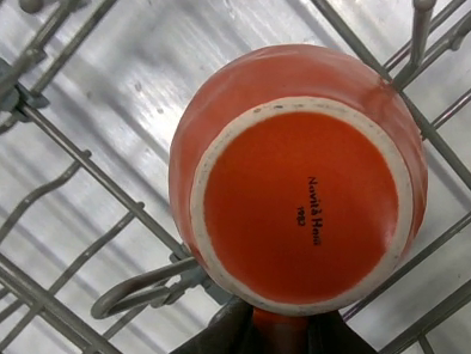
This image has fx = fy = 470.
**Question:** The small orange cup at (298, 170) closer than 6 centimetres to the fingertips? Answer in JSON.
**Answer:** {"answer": false}

